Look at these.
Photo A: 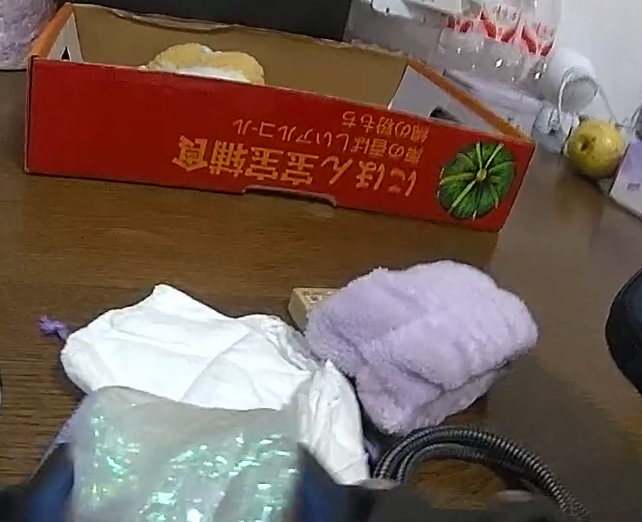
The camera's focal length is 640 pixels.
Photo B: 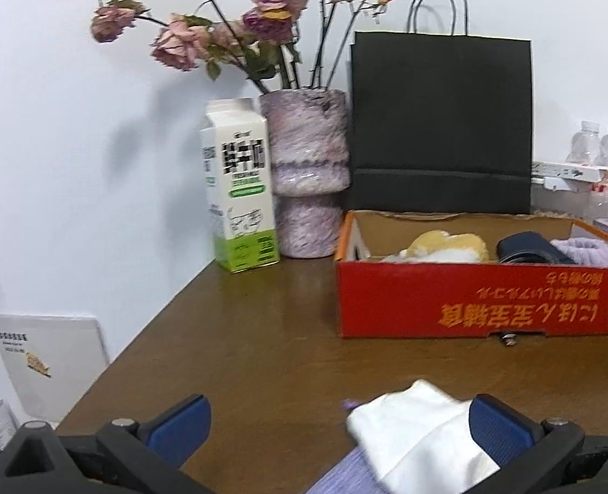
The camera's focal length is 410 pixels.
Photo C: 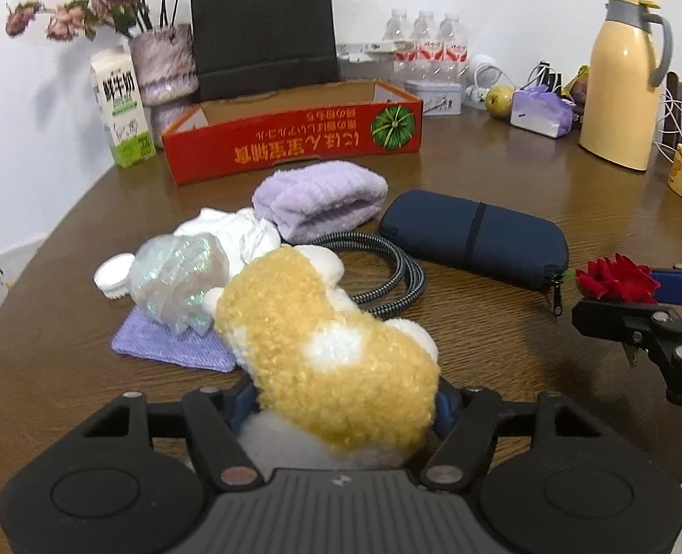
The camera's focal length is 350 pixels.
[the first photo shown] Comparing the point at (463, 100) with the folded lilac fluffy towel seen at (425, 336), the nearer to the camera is the folded lilac fluffy towel seen at (425, 336).
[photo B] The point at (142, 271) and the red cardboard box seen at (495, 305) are 66.4 centimetres apart.
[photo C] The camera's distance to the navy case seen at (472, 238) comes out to 22.4 centimetres.
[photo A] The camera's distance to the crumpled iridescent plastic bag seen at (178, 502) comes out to 11.8 centimetres.
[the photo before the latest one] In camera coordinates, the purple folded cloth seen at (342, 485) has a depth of 18.0 centimetres.
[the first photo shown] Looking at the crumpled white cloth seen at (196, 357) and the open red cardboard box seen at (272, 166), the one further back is the open red cardboard box.
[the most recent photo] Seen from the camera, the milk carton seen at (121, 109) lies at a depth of 48.5 centimetres.
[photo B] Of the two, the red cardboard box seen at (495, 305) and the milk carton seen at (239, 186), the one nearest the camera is the red cardboard box.
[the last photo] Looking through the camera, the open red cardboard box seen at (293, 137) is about 40.1 centimetres away.
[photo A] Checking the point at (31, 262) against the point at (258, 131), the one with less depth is the point at (31, 262).
